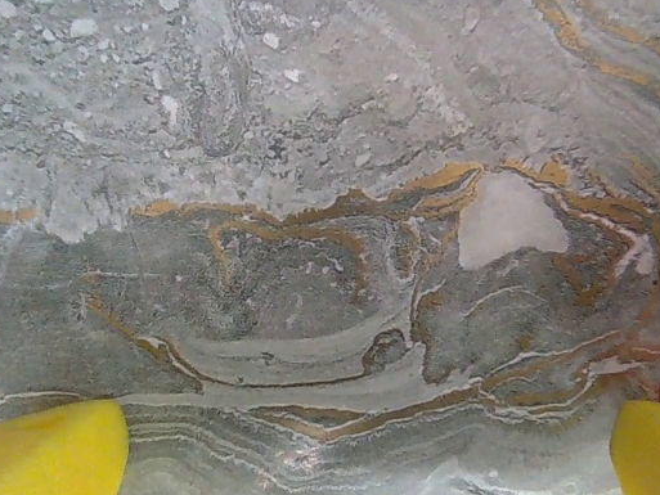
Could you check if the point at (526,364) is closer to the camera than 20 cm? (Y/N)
Y.

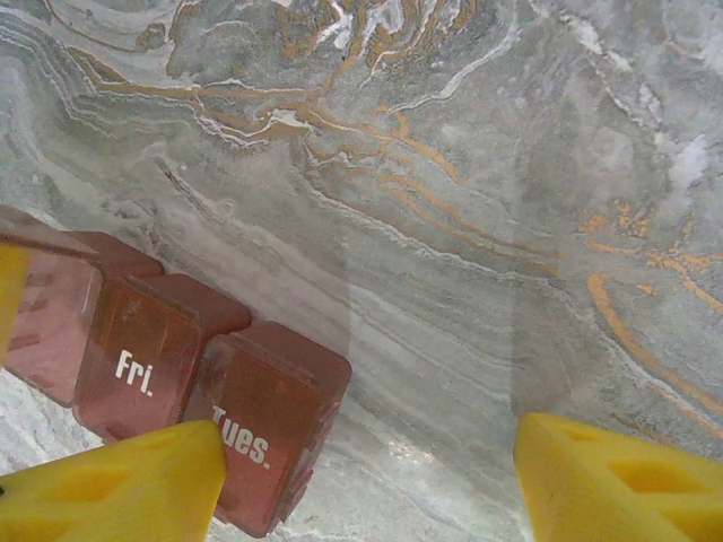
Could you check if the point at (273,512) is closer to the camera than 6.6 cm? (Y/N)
N.

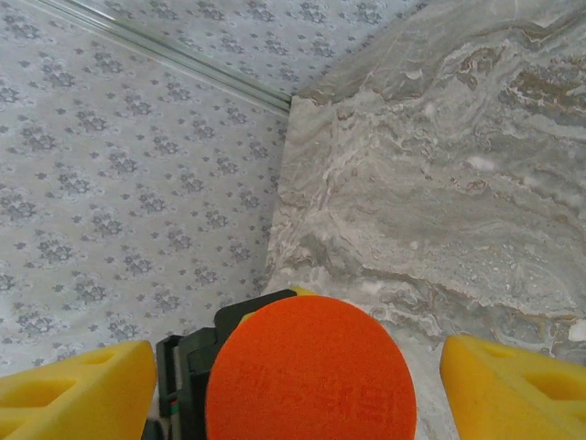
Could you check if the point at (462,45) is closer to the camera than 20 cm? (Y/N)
N.

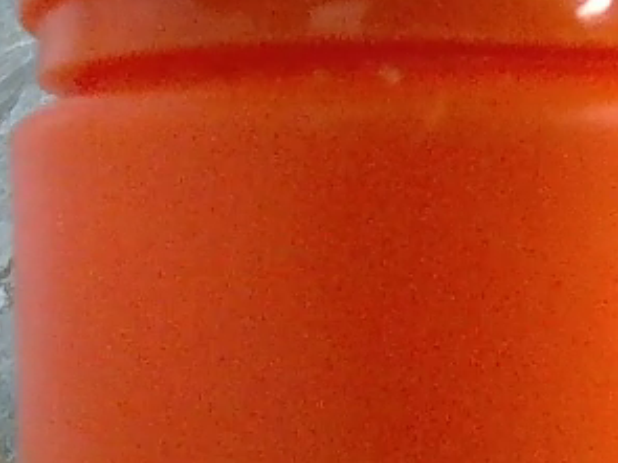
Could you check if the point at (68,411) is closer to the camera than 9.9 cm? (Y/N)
Y.

